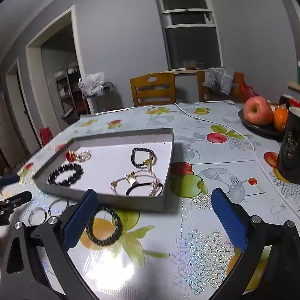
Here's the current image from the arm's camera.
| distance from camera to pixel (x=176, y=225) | 6.2 inches |
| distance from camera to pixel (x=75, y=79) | 83.2 inches |
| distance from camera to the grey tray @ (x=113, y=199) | 7.0 inches |
